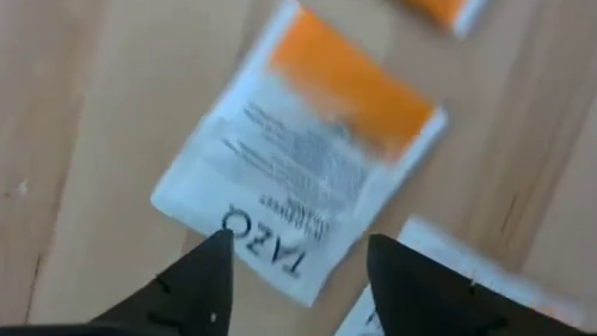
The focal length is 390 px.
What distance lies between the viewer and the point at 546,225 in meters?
0.15

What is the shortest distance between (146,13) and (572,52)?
149 millimetres

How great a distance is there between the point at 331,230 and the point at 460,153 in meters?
0.05

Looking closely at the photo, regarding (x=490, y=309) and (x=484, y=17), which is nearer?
(x=490, y=309)

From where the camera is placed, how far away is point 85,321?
0.14 m

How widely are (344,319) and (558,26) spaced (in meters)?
0.13

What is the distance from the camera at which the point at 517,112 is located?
0.473 feet

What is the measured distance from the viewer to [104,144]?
0.13 m

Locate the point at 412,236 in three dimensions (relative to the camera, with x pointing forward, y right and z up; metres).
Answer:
(0.145, 0.042, -0.025)

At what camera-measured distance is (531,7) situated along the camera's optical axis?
140 mm

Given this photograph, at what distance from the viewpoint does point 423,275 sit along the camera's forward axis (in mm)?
80

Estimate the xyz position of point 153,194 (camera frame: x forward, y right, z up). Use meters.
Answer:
(0.133, -0.051, -0.009)

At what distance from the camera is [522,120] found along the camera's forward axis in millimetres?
145

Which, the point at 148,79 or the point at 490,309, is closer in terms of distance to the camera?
the point at 490,309

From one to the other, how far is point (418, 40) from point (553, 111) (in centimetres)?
5.7

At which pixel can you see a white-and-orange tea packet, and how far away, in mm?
[296, 168], 135 mm

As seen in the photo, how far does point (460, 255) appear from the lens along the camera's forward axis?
5.86 inches

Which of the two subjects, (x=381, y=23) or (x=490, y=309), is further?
(x=381, y=23)
